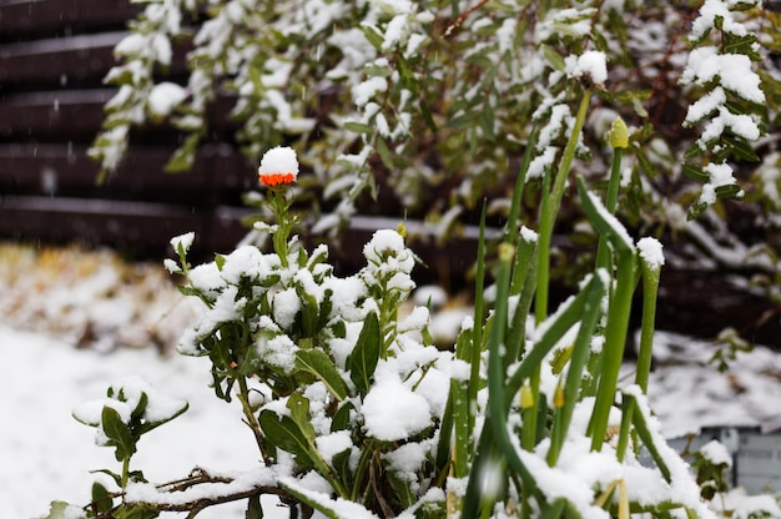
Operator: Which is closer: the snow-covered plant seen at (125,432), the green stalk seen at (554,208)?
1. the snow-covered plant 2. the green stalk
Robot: 2
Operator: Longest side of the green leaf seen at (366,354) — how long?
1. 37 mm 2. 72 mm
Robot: 2
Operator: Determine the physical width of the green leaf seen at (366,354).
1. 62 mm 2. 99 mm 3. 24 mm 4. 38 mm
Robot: 3
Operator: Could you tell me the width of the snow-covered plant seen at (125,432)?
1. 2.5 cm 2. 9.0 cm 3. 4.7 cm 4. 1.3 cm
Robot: 2
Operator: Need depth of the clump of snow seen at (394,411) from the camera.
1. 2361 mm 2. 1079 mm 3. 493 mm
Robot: 2
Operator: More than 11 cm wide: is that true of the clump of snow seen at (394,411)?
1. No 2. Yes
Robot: 1
